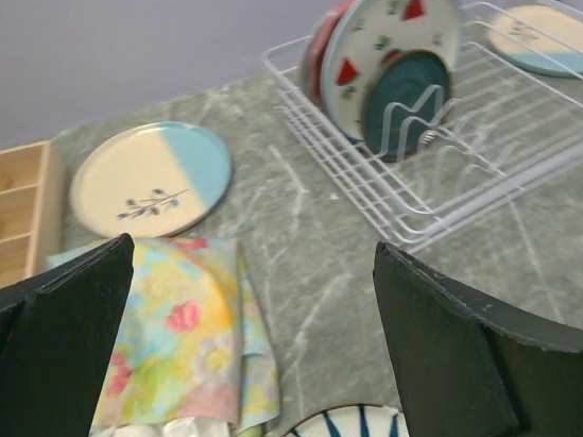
Which side would I find the navy-white striped plate at x=359, y=427 on relative to my fingers, left or right?
Looks like right.
How far in the gripper's pointing direction does the floral cloth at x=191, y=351 lie beyond the fingertips in centimeters?
4.7 centimetres more.
Measure the sideways offset of the floral cloth from the jaws. In centimeters, please.
Something like 6.3 centimetres to the left.
Is the fingertip distance to the dark teal plate at x=404, y=79 shorter than 50 centimetres? True or false?
True.
Teleop check — nudging the hand 80 centimetres forward, would it still be short of the watermelon-print plate at x=411, y=11? True or false?
False.
How far left or right should I steer the arm to line up with the watermelon-print plate at x=411, y=11 in centimeters?
That's 16.7 centimetres to the right.
Need depth of the navy-white striped plate at x=359, y=427 from the camera. In centimeters, please.
34.8 centimetres.
